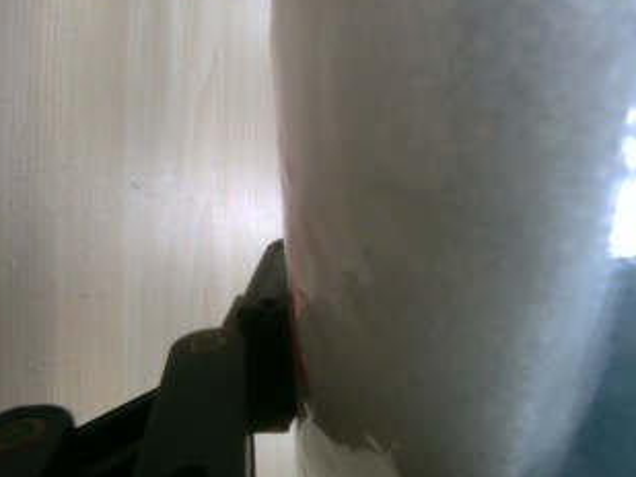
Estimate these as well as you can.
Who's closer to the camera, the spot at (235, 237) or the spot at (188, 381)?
The spot at (188, 381)
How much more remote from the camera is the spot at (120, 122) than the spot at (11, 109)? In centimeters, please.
4.5 cm
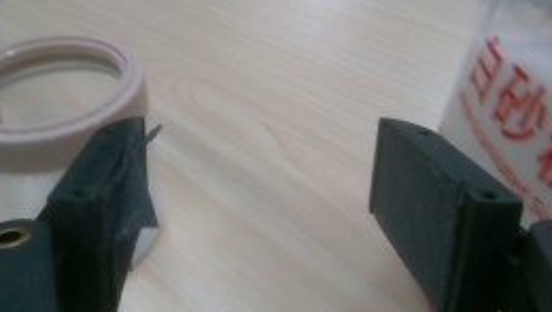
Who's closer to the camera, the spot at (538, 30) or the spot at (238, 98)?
The spot at (538, 30)
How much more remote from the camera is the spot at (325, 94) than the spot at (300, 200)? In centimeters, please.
8.0 cm
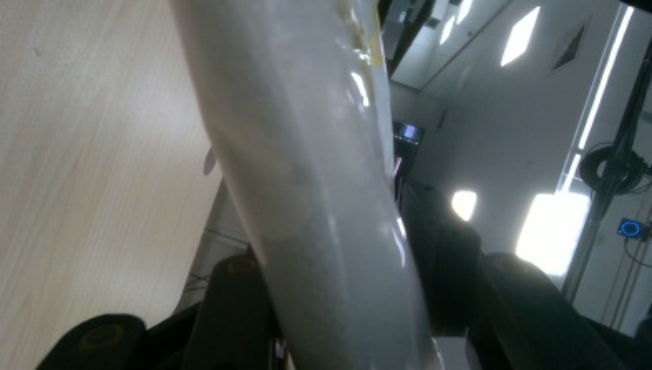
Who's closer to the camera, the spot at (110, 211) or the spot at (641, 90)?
The spot at (110, 211)
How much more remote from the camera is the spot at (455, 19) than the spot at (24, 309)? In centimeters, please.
382.1 cm
